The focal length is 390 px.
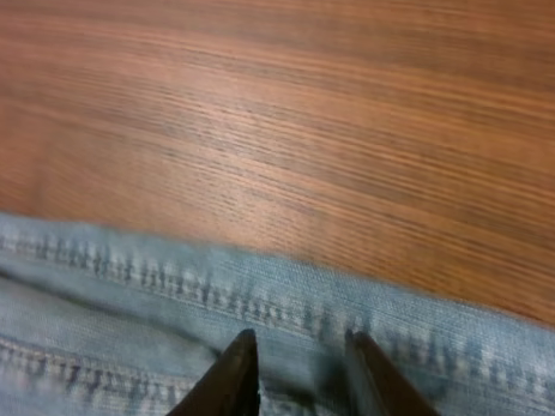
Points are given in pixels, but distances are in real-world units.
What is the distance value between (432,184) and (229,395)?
79mm

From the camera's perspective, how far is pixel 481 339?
0.10 m

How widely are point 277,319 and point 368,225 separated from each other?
0.04m

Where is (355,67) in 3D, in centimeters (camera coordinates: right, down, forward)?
(2.5, -4.5, 12.4)

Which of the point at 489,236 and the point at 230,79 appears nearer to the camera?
the point at 489,236

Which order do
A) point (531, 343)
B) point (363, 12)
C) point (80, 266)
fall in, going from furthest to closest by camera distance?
point (80, 266)
point (363, 12)
point (531, 343)

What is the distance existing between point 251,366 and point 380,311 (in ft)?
0.15

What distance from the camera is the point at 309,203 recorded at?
0.407 ft

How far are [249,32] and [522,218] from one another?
0.361 ft

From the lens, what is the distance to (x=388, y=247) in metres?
0.11

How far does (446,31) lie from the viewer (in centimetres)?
11.3

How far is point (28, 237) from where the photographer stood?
6.86 inches

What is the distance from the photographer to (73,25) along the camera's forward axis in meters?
0.18

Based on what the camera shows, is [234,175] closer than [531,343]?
No

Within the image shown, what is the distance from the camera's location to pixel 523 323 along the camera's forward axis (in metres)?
0.09

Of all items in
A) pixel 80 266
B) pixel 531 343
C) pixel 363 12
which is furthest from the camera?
pixel 80 266

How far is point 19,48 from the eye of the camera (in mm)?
200

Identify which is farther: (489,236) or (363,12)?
(363,12)

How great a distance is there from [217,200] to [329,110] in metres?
0.05

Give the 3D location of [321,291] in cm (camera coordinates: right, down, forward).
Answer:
(1.4, 2.6, 11.8)

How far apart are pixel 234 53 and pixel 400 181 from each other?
0.258 feet

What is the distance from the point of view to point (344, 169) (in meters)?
0.12

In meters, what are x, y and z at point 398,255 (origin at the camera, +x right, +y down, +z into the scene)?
(0.035, 0.014, 0.110)
